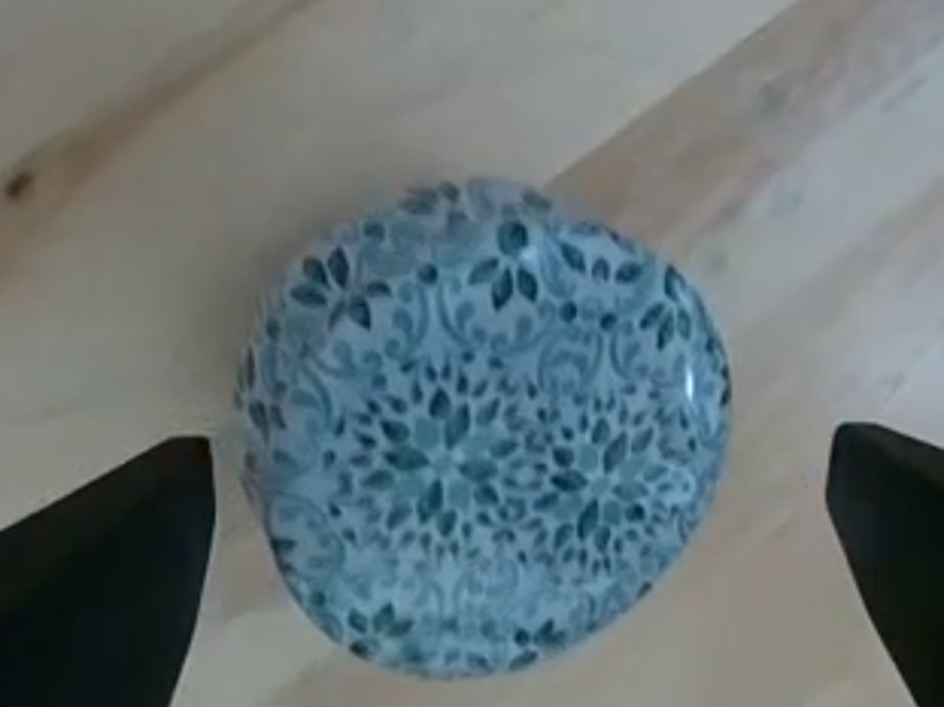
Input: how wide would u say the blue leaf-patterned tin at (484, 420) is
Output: roughly 2.4 inches
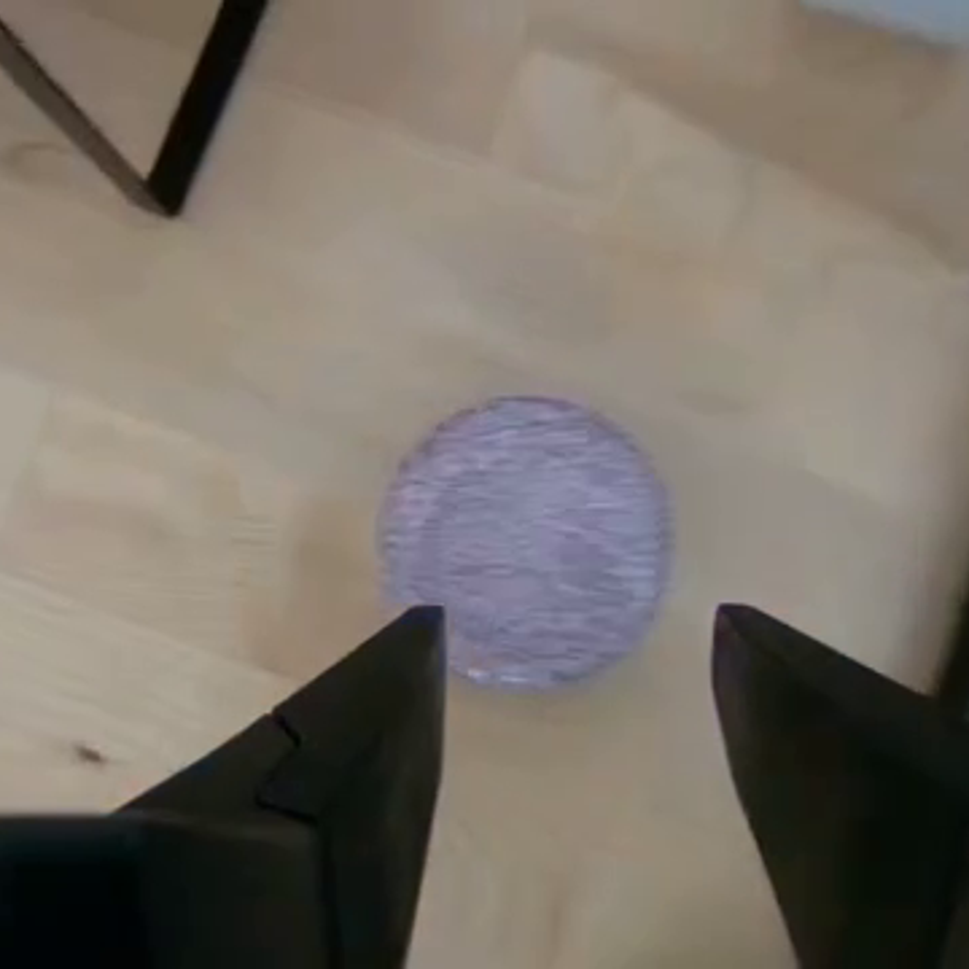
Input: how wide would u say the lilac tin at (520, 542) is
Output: roughly 2.4 inches
